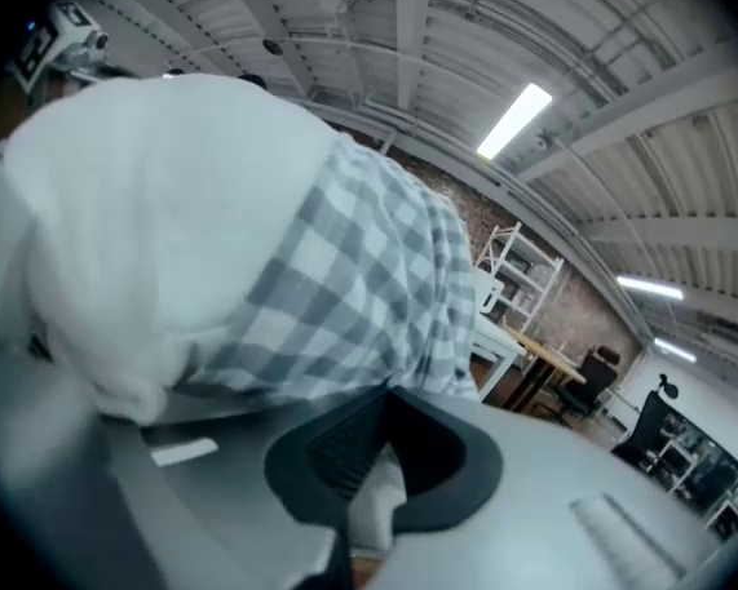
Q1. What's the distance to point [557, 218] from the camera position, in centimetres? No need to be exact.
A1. 205 centimetres

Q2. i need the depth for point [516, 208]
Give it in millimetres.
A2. 2425 millimetres

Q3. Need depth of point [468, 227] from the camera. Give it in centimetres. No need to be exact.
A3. 266 centimetres

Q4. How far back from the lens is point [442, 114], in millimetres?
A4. 1987 millimetres

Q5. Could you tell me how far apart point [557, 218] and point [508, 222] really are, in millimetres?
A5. 796 millimetres

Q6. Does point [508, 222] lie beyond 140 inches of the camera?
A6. no

